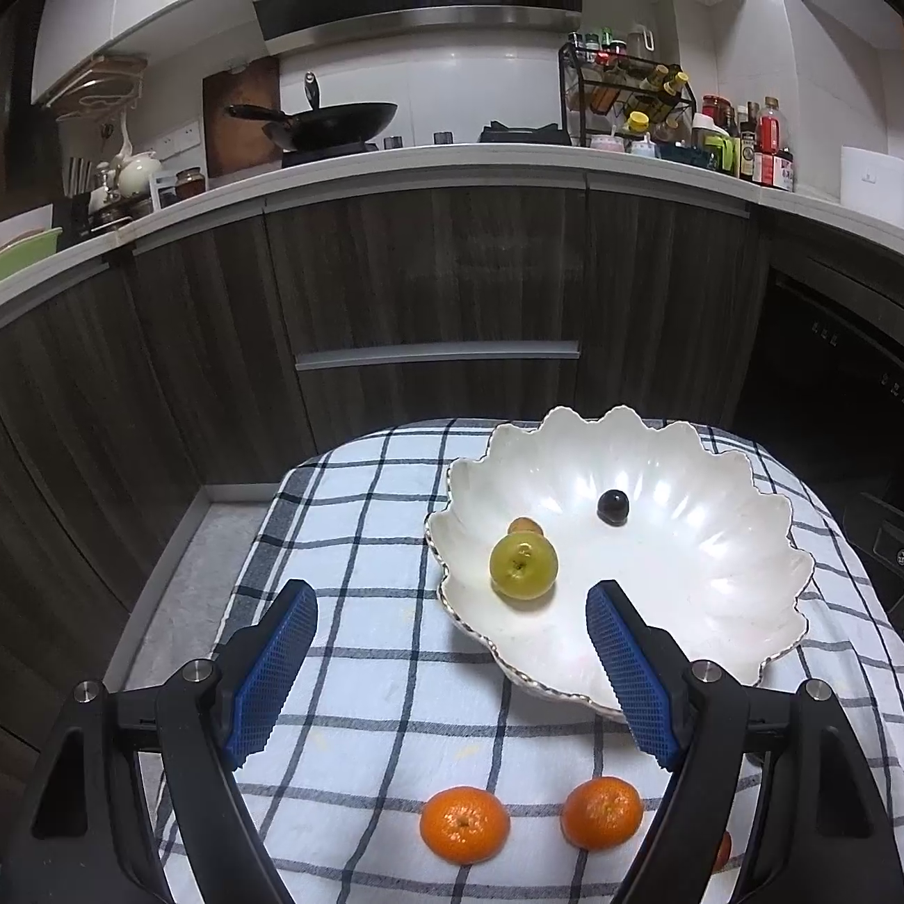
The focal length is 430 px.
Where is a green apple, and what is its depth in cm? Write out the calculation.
Position in the image: (523, 560)
Opposite edges: (523, 530), (523, 600)
Size in pixels = 600 - 530 = 70 px
Physical size ≈ 4.8 cm
Depth = focal length * physical size / size in pixels = 430 * 4.8 / 70 = 29.5 cm
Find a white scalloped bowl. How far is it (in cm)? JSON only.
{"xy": [705, 560], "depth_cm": 30.7}
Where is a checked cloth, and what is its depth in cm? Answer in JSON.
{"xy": [396, 711], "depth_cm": 24.2}
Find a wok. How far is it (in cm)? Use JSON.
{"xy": [323, 126], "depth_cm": 67.8}
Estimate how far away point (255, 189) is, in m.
0.59
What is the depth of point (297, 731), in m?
0.23
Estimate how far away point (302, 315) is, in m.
0.78
